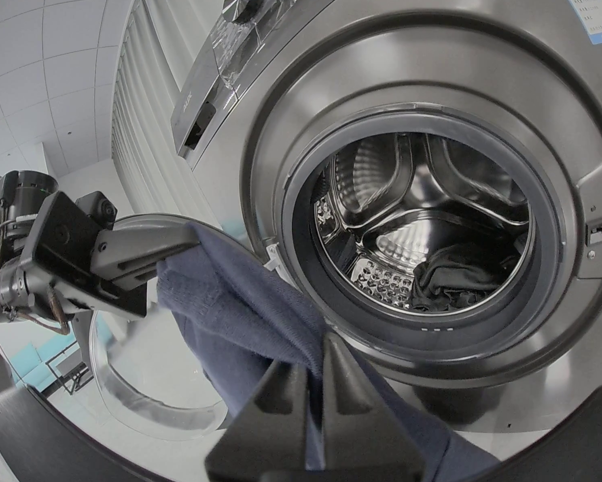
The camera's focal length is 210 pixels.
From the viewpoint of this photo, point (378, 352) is 12 inches away.
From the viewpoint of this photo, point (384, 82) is 5 inches away.
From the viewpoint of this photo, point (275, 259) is 13 inches away.
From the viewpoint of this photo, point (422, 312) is 12 inches away.
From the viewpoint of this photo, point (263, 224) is 12 inches away.
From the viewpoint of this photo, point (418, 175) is 15 inches away.
